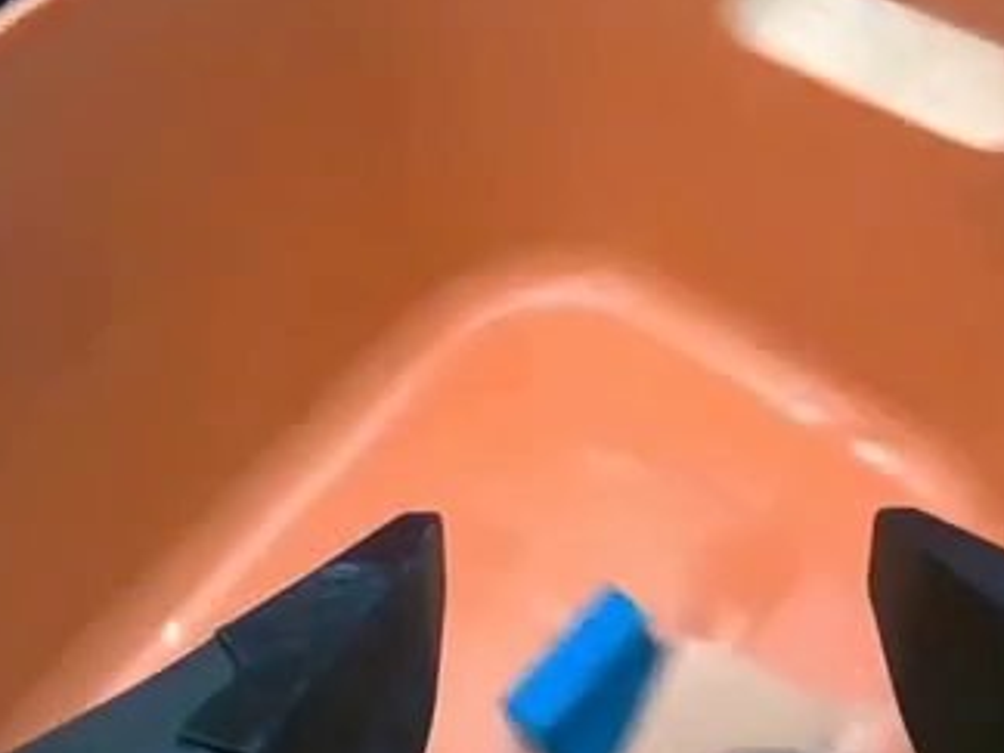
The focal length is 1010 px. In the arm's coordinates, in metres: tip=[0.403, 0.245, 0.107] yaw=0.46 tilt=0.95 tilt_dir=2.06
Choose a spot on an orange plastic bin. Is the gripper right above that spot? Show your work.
Orange plastic bin: pixel (354, 227)
Where the gripper would land: (643, 749)
Error right in the image ≈ -0.061 m
Error up in the image ≈ 0.114 m
Image right, in the arm's axes = (cos(yaw), sin(yaw)) = (cos(0.46), sin(0.46)) = (0.896, 0.444)
Image up, in the arm's axes = (-sin(yaw), cos(yaw)) = (-0.444, 0.896)
Move = error right * image right + error up * image up = -0.061 * (0.896, 0.444) + 0.114 * (-0.444, 0.896) = (-0.105, 0.075) m
Goal = tip + move = (0.403, 0.245) + (-0.105, 0.075) = (0.298, 0.320) m
Length of the move = sqrt((-0.105)^2 + 0.075^2) = 0.129 m
Lined up (within 0.02 m)? 0.129 >= 0.02, so no
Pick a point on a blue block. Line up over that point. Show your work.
Blue block: pixel (574, 698)
Where the gripper would land: (643, 749)
Error right in the image ≈ -0.012 m
Error up in the image ≈ 0.010 m
Image right, in the arm's axes = (cos(yaw), sin(yaw)) = (cos(0.46), sin(0.46)) = (0.896, 0.444)
Image up, in the arm's axes = (-sin(yaw), cos(yaw)) = (-0.444, 0.896)
Move = error right * image right + error up * image up = -0.012 * (0.896, 0.444) + 0.010 * (-0.444, 0.896) = (-0.015, 0.004) m
Goal = tip + move = (0.403, 0.245) + (-0.015, 0.004) = (0.388, 0.249) m
Length of the move = sqrt((-0.015)^2 + 0.004^2) = 0.016 m
Lined up before the move (within 0.02 m)? 0.016 < 0.02, so yes
